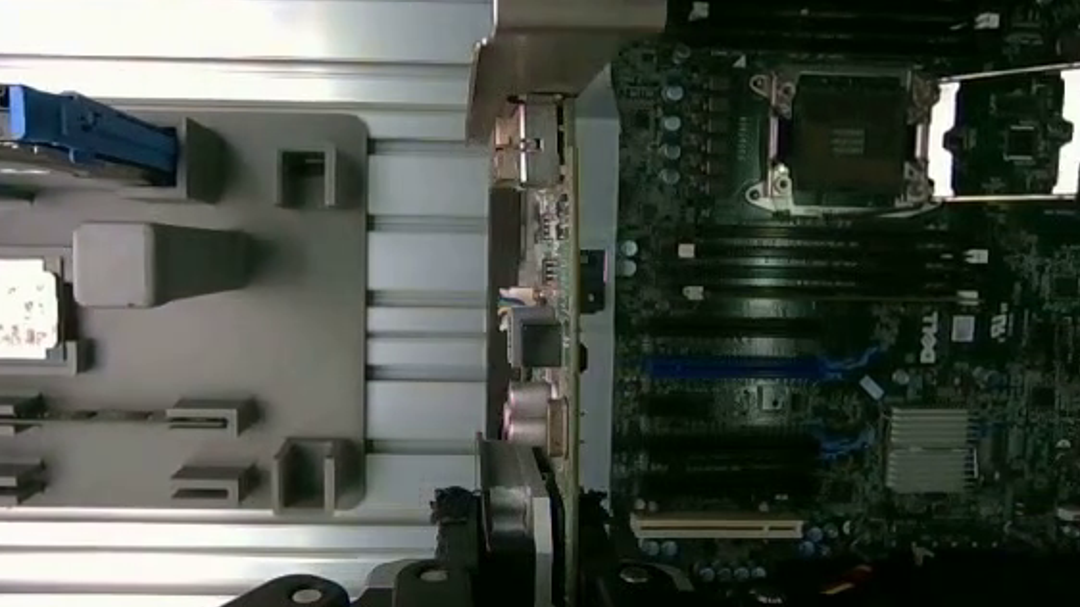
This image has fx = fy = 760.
Where along the depth axis is the CPU socket at (846, 123), counting from the camera? No need to be exact. Write numbers in words. Answer: Three hundred eighty millimetres.
Do you know how wide the CPU socket at (846, 123) is? No need to be exact. Write numbers in words. Answer: Eighty-two millimetres.
Depth reading at the motherboard? No need to be exact. Write numbers in words. Answer: Three hundred ninety-one millimetres.
